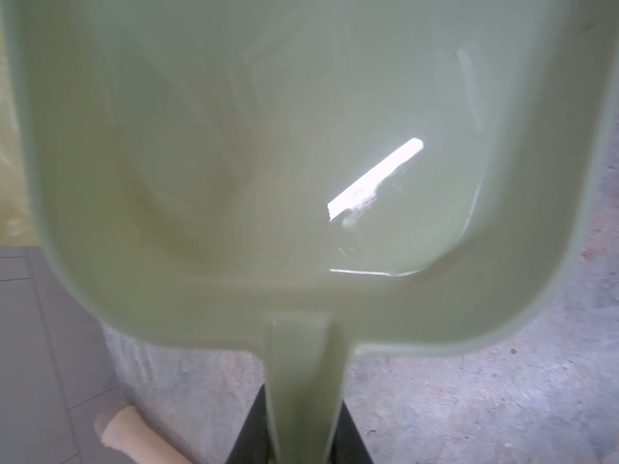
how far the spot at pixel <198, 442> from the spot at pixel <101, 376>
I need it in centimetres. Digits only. 21.8
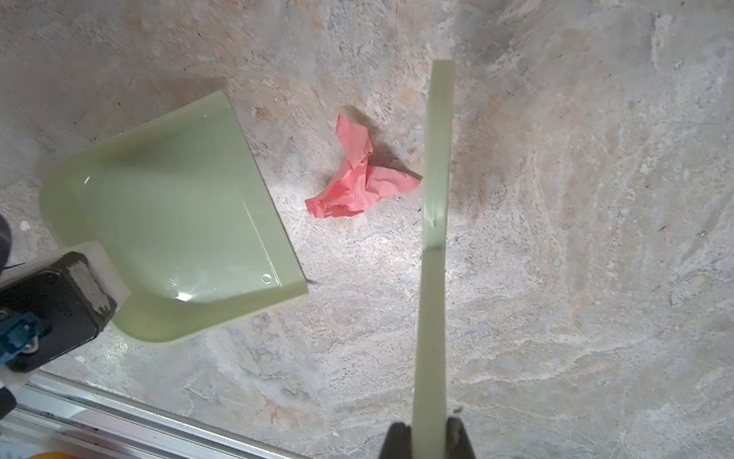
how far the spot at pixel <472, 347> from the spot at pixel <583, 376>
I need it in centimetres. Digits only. 8.2
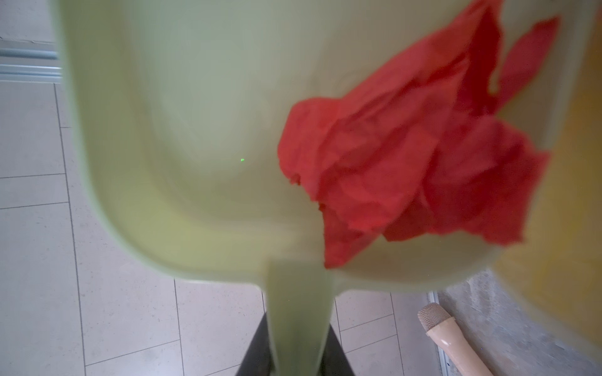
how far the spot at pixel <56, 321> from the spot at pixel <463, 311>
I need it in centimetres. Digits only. 59.3
